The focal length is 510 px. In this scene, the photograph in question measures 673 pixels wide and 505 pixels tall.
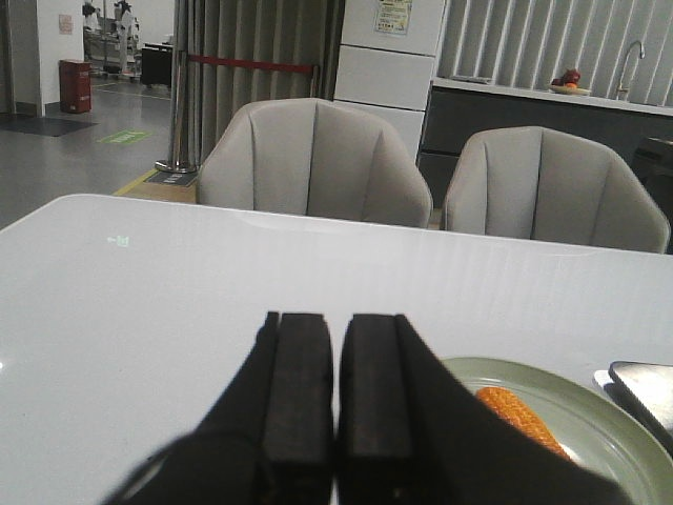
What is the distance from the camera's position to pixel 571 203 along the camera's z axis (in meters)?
1.179

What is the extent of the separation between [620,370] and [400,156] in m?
0.732

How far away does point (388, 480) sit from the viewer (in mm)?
77

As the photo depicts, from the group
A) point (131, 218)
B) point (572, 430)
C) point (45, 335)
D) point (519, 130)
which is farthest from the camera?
point (519, 130)

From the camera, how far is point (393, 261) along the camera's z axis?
730 millimetres

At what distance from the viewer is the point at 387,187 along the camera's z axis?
1101 millimetres

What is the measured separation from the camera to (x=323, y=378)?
3.55 inches

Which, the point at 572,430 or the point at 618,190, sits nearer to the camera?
the point at 572,430

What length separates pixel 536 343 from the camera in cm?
55.5

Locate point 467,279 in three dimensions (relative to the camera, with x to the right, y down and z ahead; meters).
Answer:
(0.177, 0.068, 0.704)

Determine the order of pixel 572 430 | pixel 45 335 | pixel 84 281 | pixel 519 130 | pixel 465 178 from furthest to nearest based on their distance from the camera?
1. pixel 519 130
2. pixel 465 178
3. pixel 84 281
4. pixel 45 335
5. pixel 572 430

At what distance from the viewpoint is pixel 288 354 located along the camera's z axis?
0.315 ft

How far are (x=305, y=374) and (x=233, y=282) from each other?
53.0 centimetres

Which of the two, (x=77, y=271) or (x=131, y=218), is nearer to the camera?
(x=77, y=271)

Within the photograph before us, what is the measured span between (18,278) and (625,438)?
0.587m

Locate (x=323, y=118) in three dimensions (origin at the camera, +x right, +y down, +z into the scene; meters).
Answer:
(-0.032, -0.248, 1.154)

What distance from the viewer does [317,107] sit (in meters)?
1.161

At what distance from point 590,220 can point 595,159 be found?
0.139 metres

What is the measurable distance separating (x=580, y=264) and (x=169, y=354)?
644mm

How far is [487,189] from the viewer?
116.5 centimetres

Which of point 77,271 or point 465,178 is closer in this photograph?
point 77,271

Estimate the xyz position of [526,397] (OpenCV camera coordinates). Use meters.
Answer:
(0.161, 0.143, 0.442)

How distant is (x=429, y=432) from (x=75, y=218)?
29.97 inches
